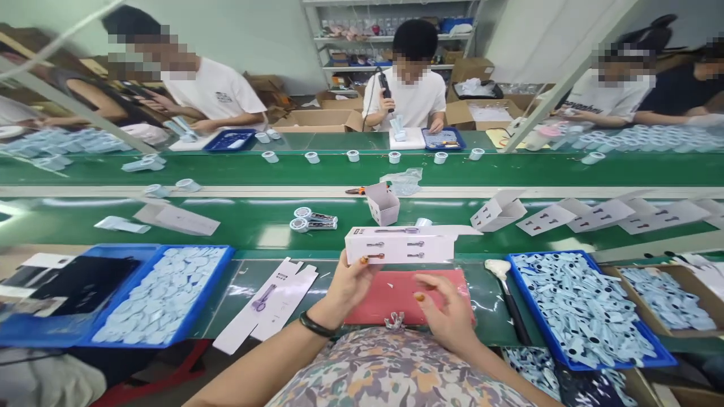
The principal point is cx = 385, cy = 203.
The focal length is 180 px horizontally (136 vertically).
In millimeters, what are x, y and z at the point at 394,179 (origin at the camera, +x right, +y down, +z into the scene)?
(33, -124, 685)

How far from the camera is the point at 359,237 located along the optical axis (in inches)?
12.78

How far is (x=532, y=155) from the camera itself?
941 mm

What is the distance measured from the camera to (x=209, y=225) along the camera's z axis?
2.266ft

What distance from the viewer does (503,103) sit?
1528mm

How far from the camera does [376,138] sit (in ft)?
3.908

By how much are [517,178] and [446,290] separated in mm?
941

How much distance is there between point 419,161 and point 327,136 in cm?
62.9

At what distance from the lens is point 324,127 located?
61.33 inches

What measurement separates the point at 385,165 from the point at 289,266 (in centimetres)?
74.1

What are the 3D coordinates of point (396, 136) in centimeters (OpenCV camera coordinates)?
(6.0, -50.7, 102.6)

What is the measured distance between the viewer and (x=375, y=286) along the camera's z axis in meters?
0.538

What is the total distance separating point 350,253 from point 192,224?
27.16 inches

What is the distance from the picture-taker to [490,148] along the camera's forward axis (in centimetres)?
99.6

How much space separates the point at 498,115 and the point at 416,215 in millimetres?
1379

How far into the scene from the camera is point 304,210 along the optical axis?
69.0 cm

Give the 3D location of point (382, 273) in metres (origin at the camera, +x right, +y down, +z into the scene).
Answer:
(-0.010, 0.288, 0.556)

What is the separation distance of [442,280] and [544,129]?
3.717 ft
